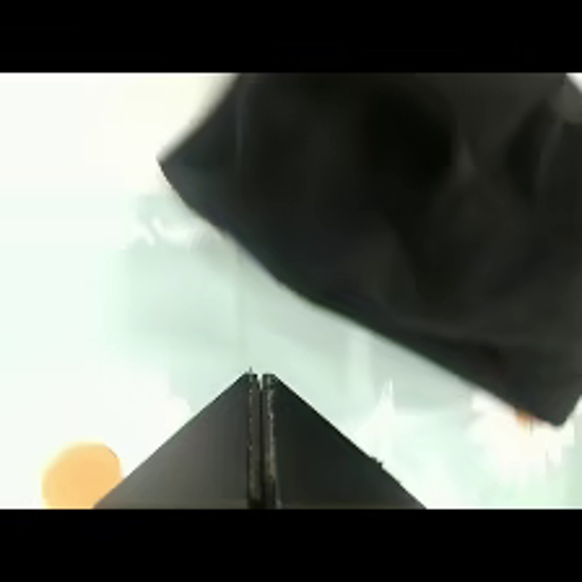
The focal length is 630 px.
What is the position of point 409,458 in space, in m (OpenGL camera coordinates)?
(0.089, -0.102, -0.404)

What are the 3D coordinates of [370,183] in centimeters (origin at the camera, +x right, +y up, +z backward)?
(5.8, 6.9, -36.3)

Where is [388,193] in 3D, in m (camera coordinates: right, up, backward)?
(0.070, 0.064, -0.371)

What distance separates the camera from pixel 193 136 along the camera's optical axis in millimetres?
306

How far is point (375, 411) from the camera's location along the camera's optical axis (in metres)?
0.39

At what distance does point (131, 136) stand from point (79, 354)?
10.5 cm

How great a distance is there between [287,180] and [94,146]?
10.4 cm

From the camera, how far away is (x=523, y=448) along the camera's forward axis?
0.46m

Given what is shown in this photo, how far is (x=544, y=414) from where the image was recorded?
462 mm

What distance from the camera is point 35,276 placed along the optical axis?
11.03 inches

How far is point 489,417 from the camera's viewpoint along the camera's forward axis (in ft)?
1.43

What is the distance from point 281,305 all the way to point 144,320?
78 millimetres

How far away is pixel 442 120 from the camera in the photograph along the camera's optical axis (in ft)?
1.23

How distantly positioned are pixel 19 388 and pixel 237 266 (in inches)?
4.78

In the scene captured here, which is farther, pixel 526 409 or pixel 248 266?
pixel 526 409

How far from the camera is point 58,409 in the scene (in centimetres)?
29.3

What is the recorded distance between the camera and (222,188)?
31.9cm

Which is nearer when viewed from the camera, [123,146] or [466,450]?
[123,146]

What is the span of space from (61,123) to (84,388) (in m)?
0.12

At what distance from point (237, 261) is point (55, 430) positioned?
0.12m

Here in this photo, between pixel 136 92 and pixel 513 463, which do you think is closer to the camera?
pixel 136 92
